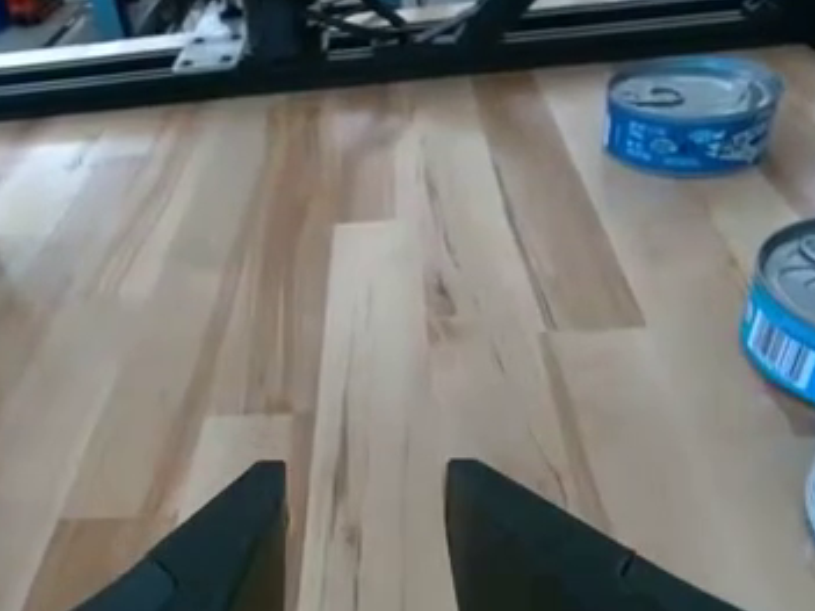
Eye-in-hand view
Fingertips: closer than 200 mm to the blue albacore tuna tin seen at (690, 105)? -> no
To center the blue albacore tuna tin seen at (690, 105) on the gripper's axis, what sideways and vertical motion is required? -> 187 mm to the right, then 51 mm up
